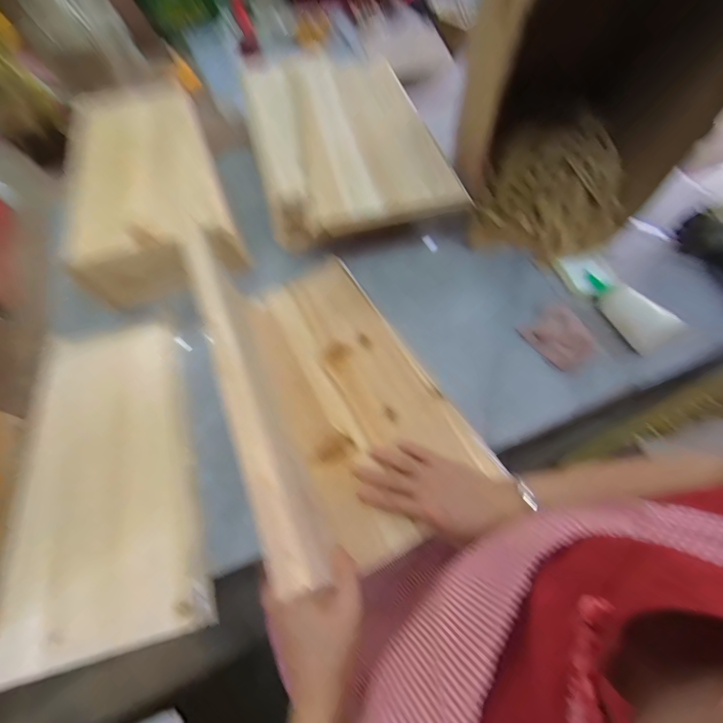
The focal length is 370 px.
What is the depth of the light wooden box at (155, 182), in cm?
64.8
